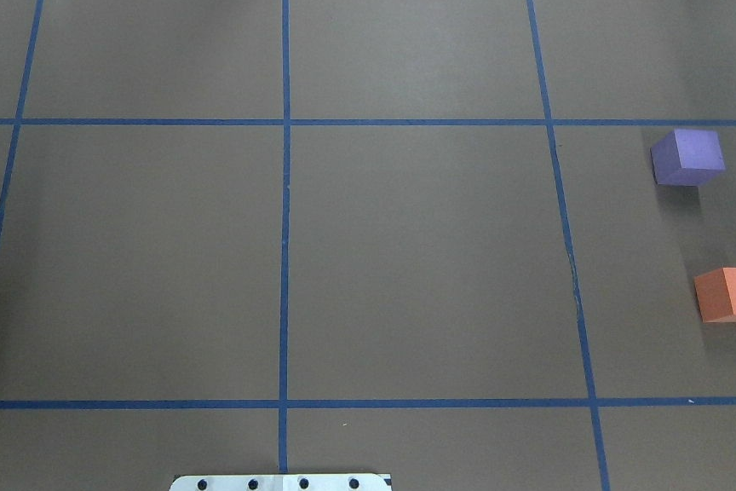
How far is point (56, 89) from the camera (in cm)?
91.6
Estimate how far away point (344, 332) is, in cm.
79.4
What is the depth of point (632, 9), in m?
0.980
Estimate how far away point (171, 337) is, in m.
0.789
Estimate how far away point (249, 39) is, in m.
0.952
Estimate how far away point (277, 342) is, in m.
0.786
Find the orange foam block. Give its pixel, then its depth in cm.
(725, 295), 75.4 cm
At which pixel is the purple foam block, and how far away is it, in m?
(684, 157), 0.822 m
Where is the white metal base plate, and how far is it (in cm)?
(285, 488), 71.0 cm
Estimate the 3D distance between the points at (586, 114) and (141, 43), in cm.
70.4
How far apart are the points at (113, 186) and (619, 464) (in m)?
0.766
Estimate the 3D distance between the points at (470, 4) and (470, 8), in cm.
0.6
